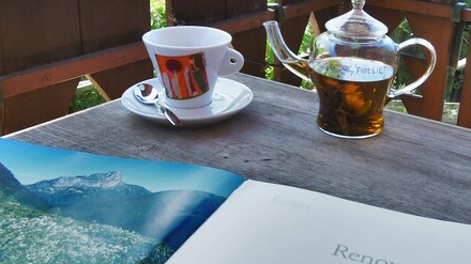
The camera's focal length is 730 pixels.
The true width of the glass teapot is 157 mm.
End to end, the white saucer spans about 140 mm.
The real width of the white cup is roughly 98 mm.
